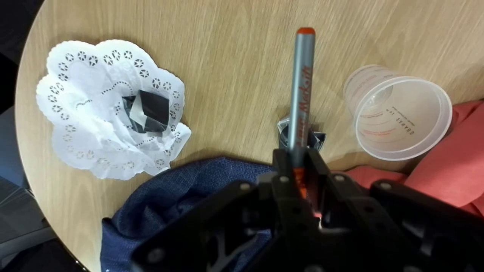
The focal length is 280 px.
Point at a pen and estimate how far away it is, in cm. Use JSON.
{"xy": [302, 87], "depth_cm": 14.6}
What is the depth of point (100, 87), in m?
0.386
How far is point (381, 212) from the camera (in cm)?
9.7
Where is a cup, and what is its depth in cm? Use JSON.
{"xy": [401, 117], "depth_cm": 33.8}
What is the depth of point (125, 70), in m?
0.380
